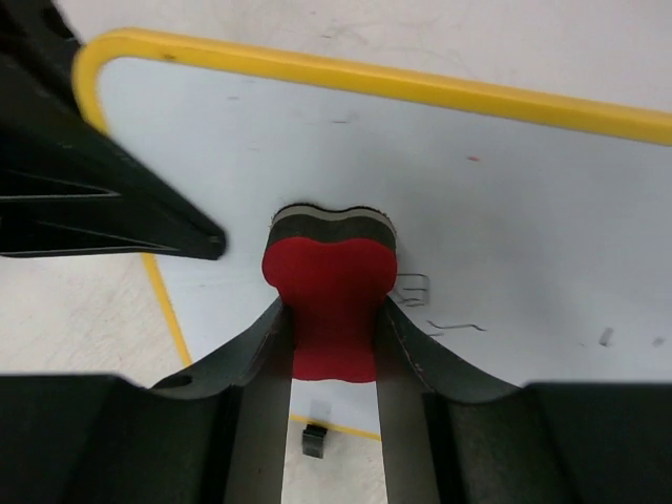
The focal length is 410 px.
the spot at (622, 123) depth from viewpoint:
9.1 centimetres
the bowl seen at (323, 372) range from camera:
not in view
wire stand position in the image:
no wire stand visible
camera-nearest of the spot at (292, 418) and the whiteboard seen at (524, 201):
the whiteboard seen at (524, 201)
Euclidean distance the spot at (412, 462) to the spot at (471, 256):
6.9 centimetres
